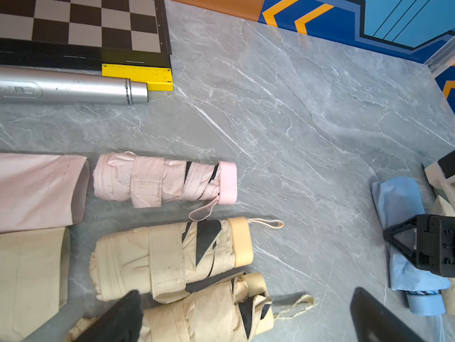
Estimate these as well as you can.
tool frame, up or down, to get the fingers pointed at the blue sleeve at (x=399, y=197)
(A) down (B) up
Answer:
(A)
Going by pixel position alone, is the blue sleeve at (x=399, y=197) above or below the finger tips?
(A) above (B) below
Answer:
(A)
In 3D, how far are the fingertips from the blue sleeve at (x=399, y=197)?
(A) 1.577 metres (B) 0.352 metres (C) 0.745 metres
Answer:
(B)
